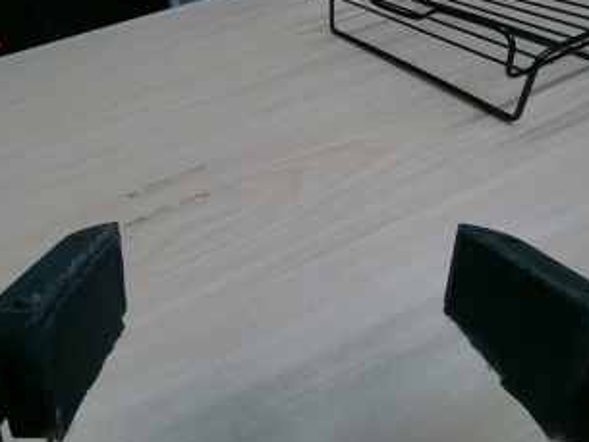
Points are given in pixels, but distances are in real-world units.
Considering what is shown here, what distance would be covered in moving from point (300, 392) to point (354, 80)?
0.24m

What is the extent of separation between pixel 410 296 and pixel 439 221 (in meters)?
0.05

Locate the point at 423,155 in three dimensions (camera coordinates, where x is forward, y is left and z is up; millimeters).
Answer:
(263, -77, 40)

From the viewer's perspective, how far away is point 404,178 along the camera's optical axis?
25.0 centimetres

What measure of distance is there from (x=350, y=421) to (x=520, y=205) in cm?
14.5

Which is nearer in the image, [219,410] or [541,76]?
[219,410]

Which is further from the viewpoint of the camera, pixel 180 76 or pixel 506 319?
pixel 180 76

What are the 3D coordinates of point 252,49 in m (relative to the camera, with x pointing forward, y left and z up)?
(0.382, 0.040, 0.158)

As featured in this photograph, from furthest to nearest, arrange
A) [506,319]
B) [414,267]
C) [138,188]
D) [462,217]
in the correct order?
1. [138,188]
2. [462,217]
3. [414,267]
4. [506,319]

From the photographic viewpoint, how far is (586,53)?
33.2 centimetres

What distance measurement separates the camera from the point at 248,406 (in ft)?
0.54

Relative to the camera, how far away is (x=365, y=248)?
216mm

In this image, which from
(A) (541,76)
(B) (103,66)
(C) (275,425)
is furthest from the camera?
(B) (103,66)

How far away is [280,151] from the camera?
274 millimetres

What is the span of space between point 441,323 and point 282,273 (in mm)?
74

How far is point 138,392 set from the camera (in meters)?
0.17

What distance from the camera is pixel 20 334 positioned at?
0.06 meters

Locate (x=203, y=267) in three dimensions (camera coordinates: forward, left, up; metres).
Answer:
(0.213, 0.047, -0.024)

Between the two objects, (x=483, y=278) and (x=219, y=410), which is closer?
(x=483, y=278)

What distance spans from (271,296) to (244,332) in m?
0.02

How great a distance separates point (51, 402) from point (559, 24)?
0.45m

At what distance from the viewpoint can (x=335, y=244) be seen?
0.716 feet

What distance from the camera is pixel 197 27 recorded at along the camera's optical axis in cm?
42.9
